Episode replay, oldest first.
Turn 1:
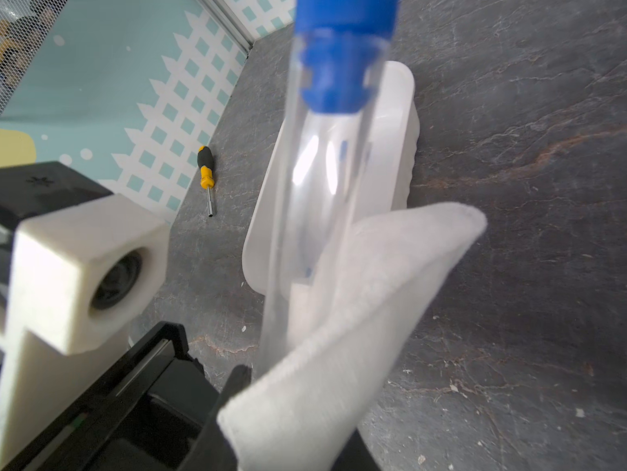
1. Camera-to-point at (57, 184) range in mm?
69
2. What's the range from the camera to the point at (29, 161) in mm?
442
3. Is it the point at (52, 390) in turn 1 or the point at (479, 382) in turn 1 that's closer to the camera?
point at (52, 390) in turn 1
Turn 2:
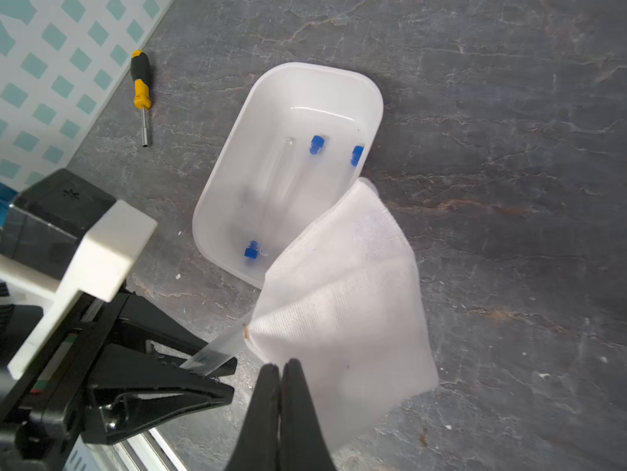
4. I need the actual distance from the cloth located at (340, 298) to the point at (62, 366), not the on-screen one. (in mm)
136
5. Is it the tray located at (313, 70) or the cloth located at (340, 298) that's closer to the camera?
cloth
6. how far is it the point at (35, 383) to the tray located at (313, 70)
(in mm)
353
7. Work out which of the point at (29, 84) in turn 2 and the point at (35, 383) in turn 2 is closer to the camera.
point at (35, 383) in turn 2
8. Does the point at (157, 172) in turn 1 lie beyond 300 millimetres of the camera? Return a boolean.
true
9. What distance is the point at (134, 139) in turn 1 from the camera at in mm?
573
